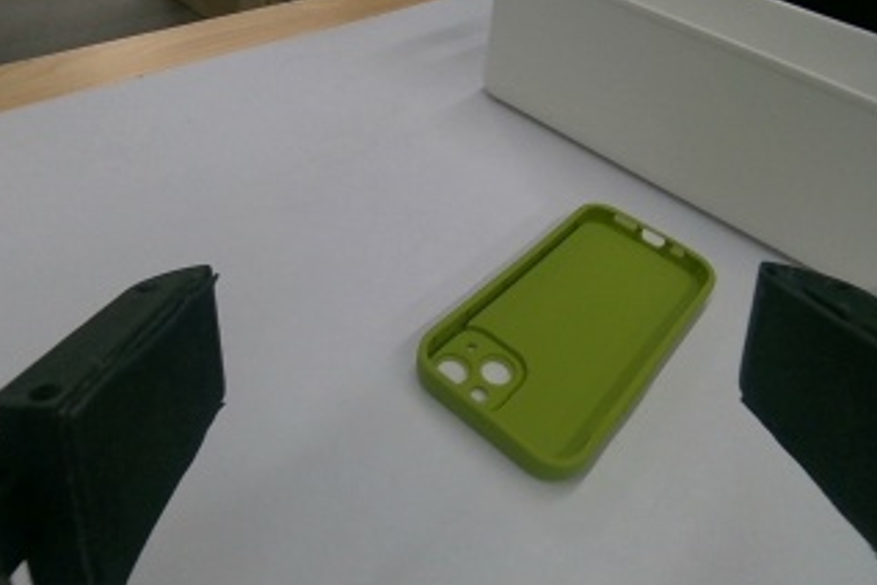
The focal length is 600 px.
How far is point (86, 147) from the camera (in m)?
0.32
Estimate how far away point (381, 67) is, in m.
0.42
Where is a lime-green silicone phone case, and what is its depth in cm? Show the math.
Location: (541, 360)
Opposite edges: (500, 275), (646, 388)
Size in pixels = sqrt((646 - 500)^2 + (388 - 275)^2) = 185 px
Physical size ≈ 7.6 cm
Distance = focal length * physical size / size in pixels = 600 * 7.6 / 185 = 24.6 cm
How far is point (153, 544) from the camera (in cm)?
17.9
